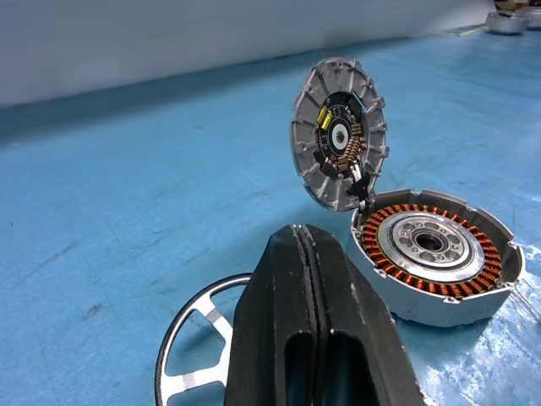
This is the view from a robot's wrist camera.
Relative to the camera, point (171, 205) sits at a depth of 28 centimeters.
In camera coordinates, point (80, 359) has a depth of 17 centimeters.
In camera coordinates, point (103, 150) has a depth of 36 centimeters.
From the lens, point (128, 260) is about 23 centimeters away.
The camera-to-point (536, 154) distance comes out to 35 centimeters.
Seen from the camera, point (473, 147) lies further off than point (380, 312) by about 29 centimeters.
